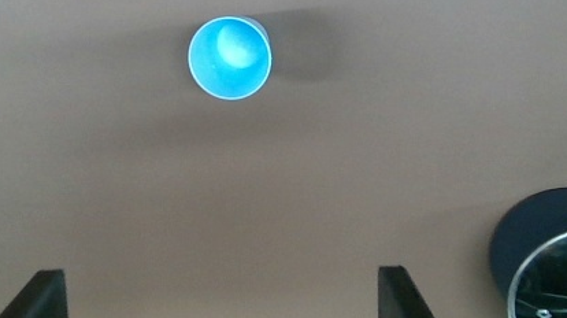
jaw tips to the sky-blue cup seen at [229, 58] forward along the approach axis:
41 centimeters
vertical aim offset for the sky-blue cup seen at [229, 58], gripper frame:
up: 4 centimeters
